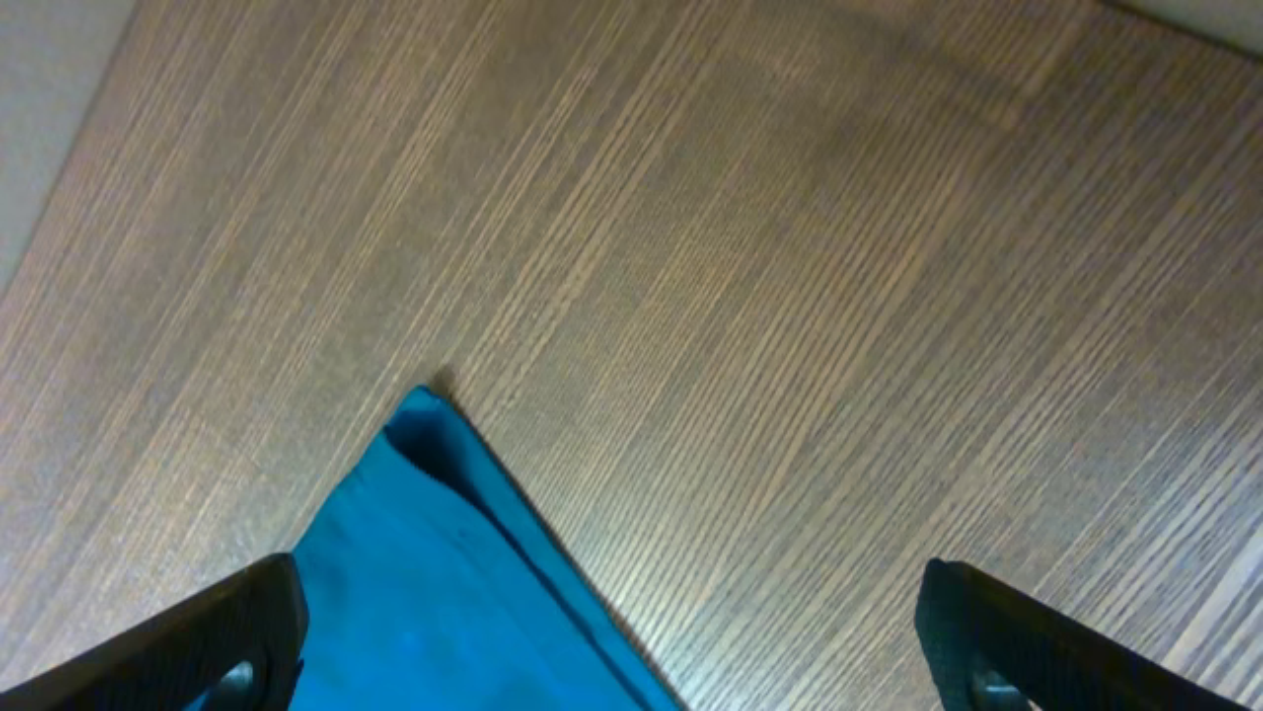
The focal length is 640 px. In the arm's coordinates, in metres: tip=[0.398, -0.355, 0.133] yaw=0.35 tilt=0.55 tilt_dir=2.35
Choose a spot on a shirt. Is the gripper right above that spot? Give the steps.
Shirt: pixel (454, 573)
Going straight down, the gripper lands at: (724, 476)
Error right in the picture ≈ -0.108 m
Error up in the picture ≈ -0.042 m
Picture right, in the arm's axes = (cos(yaw), sin(yaw)) = (cos(0.35), sin(0.35)) = (0.939, 0.343)
Picture up, in the arm's axes = (-sin(yaw), cos(yaw)) = (-0.343, 0.939)
Move = error right * picture right + error up * picture up = -0.108 * (0.939, 0.343) + (-0.042) * (-0.343, 0.939) = (-0.087, -0.076) m
Target = tip + move = (0.398, -0.355) + (-0.087, -0.076) = (0.311, -0.431) m
Length of the move = sqrt((-0.087)^2 + (-0.076)^2) = 0.116 m
Lined up (within 0.02 m)? 0.116 >= 0.02, so no
